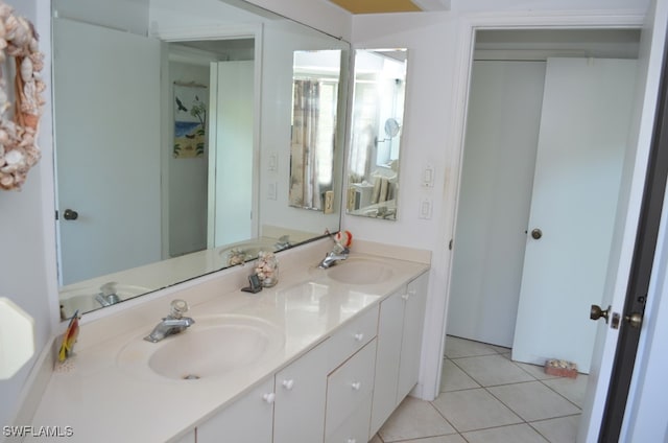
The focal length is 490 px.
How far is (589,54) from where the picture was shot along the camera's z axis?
3180 mm

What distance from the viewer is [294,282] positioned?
2.22 metres

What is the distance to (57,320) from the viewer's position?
135cm

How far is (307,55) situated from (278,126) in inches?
16.2

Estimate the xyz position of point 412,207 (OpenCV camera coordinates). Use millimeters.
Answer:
(438, -78, 2727)

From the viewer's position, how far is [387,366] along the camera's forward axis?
7.67 ft

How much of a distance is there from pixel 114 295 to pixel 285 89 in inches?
53.0

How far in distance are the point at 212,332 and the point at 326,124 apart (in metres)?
1.46

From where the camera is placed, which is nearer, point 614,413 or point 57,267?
point 57,267

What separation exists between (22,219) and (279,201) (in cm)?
146

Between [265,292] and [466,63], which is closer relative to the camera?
[265,292]

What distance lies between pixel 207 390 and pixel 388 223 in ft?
5.70

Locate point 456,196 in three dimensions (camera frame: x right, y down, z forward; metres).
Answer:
(0.66, -0.13, 2.65)

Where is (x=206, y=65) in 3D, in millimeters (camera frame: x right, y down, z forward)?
(-496, -605, 1901)

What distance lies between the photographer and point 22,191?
1094 mm

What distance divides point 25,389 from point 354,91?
87.3 inches

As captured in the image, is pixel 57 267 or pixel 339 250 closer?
pixel 57 267

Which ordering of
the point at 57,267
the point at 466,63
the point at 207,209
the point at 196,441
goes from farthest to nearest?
the point at 466,63 > the point at 207,209 > the point at 57,267 > the point at 196,441

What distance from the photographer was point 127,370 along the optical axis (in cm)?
131

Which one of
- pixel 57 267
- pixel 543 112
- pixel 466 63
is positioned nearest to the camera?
pixel 57 267

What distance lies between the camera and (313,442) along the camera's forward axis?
1.71m

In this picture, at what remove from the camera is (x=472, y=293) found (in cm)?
363

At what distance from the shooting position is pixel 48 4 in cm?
123
